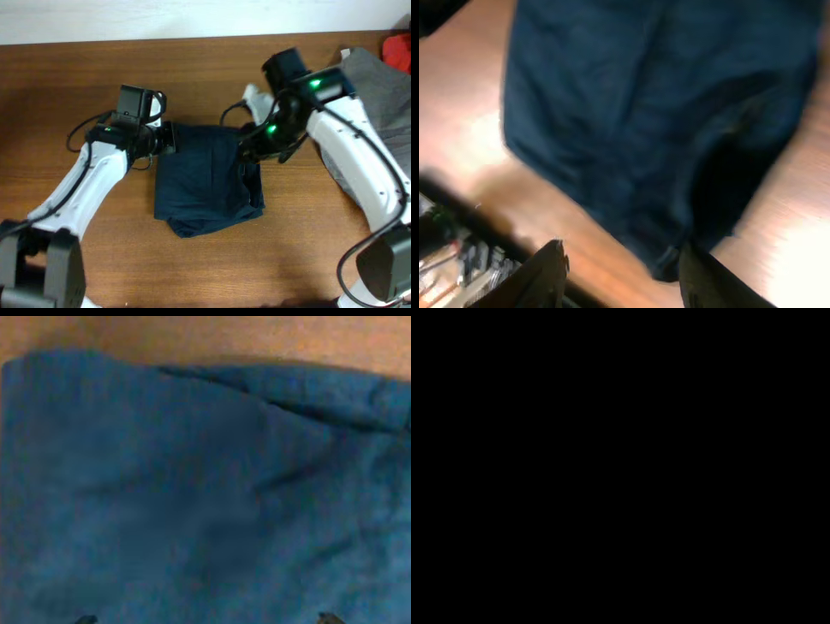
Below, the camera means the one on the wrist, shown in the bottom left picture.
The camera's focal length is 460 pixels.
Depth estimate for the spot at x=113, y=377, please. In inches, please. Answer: It's roughly 7.0 inches from the lens.
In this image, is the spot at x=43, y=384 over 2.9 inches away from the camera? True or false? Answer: True.
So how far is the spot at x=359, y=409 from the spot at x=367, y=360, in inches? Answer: It comes to 1.2 inches.
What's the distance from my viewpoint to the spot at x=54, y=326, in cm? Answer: I'd say 18.9 centimeters.
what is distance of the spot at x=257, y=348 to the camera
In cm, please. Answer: I'd estimate 22.0 centimeters.
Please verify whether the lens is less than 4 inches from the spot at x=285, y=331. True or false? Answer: False.
